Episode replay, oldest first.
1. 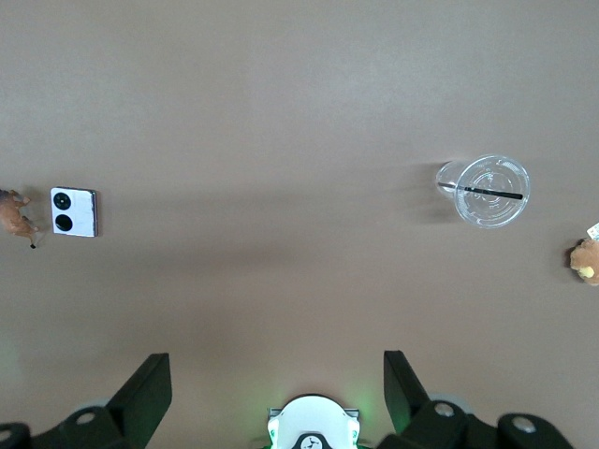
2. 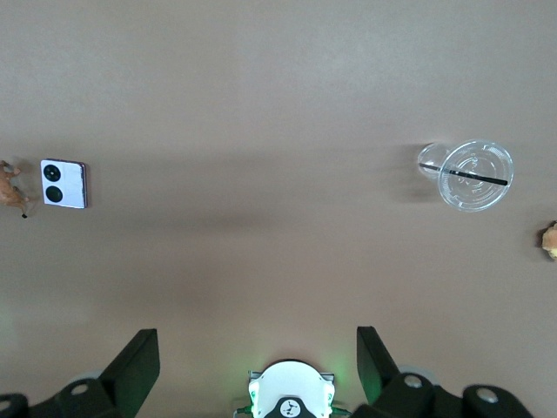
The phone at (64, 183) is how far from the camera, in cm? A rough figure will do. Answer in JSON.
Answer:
{"estimate_cm": 61}
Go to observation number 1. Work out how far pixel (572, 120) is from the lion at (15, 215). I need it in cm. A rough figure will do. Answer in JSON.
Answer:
{"estimate_cm": 96}
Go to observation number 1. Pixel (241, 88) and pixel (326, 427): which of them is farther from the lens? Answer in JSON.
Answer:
{"estimate": "pixel (326, 427)"}
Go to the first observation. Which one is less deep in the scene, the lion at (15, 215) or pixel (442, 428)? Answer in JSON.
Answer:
{"estimate": "pixel (442, 428)"}
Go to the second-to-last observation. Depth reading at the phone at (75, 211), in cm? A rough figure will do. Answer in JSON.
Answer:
{"estimate_cm": 64}
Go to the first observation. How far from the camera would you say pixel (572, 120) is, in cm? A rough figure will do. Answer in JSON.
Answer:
{"estimate_cm": 58}
